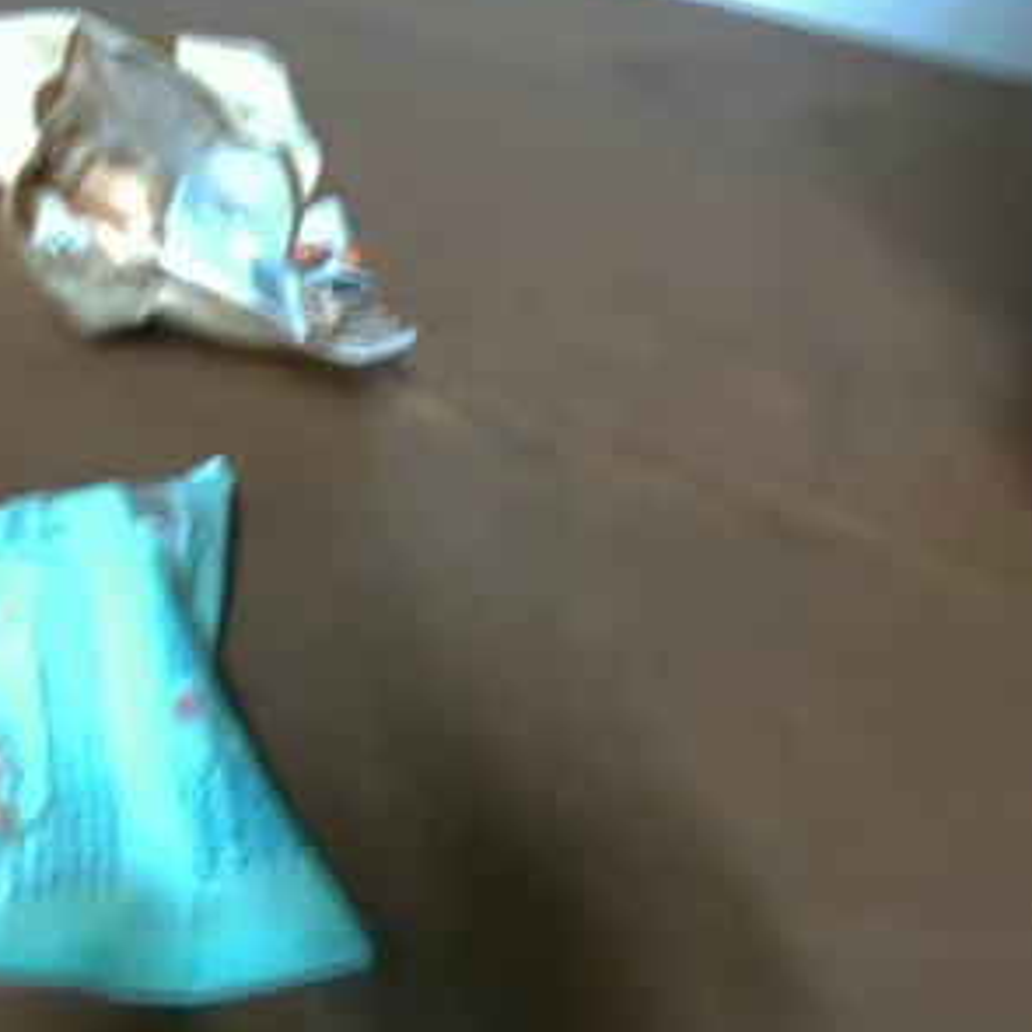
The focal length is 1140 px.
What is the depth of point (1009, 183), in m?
0.477
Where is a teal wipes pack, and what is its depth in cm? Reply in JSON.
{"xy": [138, 890], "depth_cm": 19.6}
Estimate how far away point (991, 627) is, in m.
0.304
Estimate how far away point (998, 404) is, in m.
0.371
